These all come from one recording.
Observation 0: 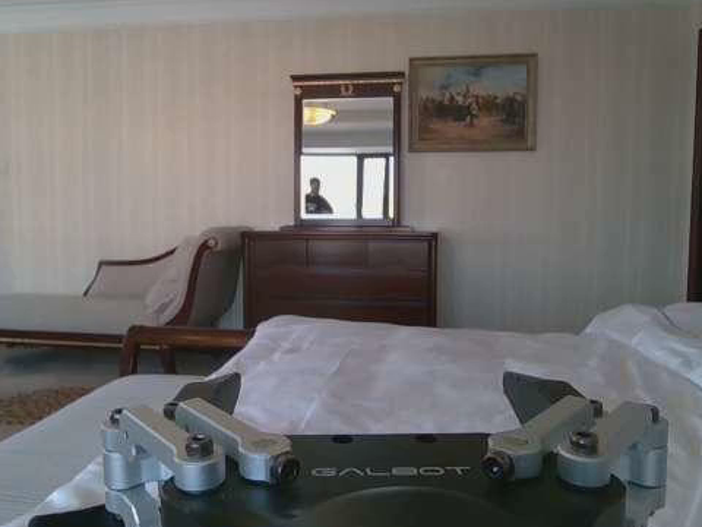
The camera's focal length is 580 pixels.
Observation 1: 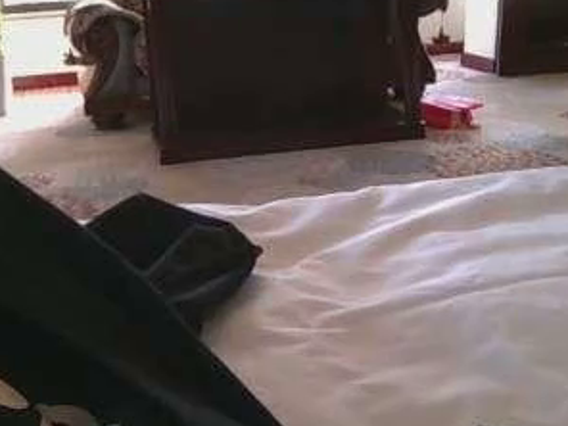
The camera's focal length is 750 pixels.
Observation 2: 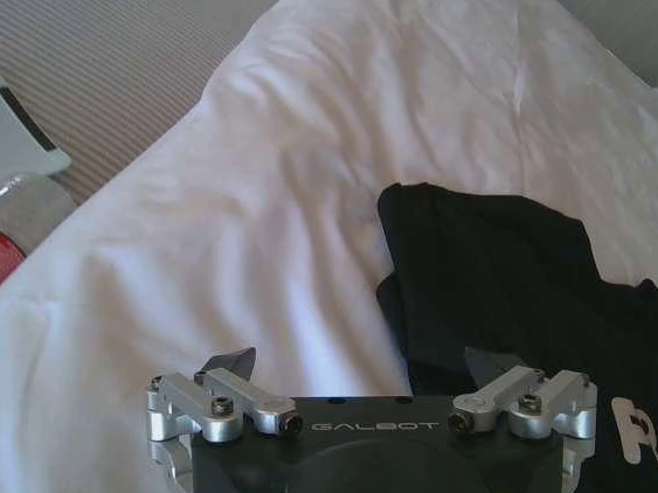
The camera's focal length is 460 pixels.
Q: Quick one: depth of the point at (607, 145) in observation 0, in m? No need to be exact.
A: 3.6
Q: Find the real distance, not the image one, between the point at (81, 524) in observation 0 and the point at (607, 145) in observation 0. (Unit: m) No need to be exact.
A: 3.6
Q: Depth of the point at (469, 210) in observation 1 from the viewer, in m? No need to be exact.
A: 0.6
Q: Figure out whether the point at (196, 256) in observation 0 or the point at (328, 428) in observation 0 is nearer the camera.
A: point at (328, 428) in observation 0
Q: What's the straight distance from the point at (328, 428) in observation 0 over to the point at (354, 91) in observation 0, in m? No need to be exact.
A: 3.1
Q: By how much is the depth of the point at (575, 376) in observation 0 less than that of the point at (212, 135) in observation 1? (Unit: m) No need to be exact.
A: 2.0
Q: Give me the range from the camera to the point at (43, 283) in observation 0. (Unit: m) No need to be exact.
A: 4.1
